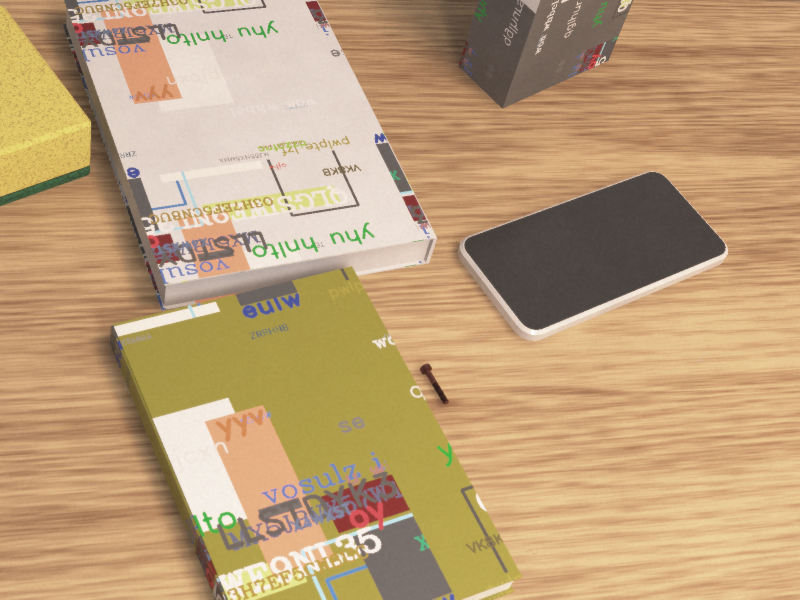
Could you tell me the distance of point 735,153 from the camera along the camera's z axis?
0.81 metres

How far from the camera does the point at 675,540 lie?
0.63 m

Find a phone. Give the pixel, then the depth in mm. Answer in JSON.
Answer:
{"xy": [590, 254], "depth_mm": 723}

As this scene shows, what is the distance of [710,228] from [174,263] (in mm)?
301

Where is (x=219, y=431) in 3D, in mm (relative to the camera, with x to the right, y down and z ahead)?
(-80, 58, 601)

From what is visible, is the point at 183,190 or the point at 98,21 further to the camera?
the point at 98,21

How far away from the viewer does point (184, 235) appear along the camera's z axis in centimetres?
65.9

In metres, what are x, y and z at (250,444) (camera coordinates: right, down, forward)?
(-0.066, 0.064, 0.600)

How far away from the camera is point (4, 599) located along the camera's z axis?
21.64 inches

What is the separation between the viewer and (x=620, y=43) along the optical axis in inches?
33.62

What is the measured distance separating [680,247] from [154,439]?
310 millimetres

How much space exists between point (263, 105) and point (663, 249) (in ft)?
0.75

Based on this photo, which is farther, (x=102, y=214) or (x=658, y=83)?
(x=658, y=83)

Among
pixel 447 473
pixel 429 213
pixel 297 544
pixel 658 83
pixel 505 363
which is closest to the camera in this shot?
pixel 297 544

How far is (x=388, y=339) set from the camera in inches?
25.66

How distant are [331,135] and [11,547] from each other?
27.8 centimetres

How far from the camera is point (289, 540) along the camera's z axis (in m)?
0.57

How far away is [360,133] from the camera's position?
72.8cm

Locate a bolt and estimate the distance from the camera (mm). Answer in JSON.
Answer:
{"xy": [434, 383], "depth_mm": 655}
